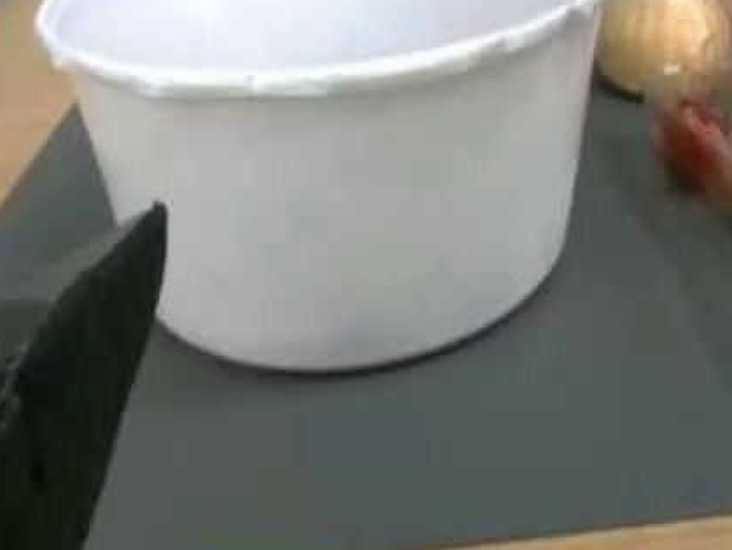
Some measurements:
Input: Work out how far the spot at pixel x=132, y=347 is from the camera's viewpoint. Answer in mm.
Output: 118 mm
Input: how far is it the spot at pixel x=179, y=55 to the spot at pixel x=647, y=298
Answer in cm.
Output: 22.8 cm
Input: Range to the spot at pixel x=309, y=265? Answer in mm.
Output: 283 mm
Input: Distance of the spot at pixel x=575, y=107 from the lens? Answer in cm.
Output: 31.1 cm
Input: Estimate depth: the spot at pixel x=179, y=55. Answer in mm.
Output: 405 mm
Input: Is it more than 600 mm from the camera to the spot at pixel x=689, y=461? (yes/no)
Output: no
